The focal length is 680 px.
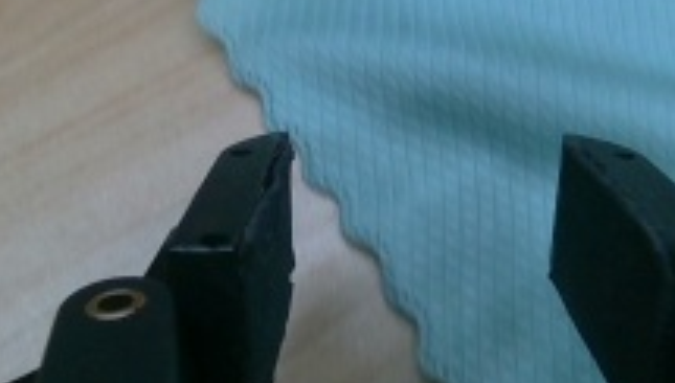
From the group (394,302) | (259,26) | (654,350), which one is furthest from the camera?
(259,26)

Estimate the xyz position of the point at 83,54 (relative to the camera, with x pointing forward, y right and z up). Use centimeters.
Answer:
(14.5, -5.4, 2.9)

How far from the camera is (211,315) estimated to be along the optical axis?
0.244 feet

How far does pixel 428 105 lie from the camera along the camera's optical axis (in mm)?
134

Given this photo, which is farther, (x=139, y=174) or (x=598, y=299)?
(x=139, y=174)

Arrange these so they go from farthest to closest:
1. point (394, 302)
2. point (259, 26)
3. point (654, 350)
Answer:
point (259, 26) > point (394, 302) > point (654, 350)

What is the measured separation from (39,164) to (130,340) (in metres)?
0.083

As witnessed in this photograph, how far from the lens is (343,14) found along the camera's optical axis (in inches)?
5.69

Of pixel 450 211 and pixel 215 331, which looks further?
pixel 450 211

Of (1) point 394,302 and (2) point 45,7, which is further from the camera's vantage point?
(2) point 45,7

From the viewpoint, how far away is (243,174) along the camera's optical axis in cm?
8.9

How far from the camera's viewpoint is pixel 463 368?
0.375 ft

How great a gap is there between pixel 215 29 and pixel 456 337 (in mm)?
81

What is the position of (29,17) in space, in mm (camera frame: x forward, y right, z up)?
(150, -68, 38)

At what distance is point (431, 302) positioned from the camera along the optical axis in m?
0.119

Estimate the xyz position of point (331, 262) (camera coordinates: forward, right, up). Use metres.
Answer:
(0.123, -0.001, -0.012)

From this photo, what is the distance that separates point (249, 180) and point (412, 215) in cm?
4.6

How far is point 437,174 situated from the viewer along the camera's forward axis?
128 mm

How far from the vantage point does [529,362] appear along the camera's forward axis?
114 mm

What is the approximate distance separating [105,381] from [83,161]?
0.274ft

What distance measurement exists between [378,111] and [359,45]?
0.054 ft

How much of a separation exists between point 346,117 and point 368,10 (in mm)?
26

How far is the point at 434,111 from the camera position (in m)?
0.134
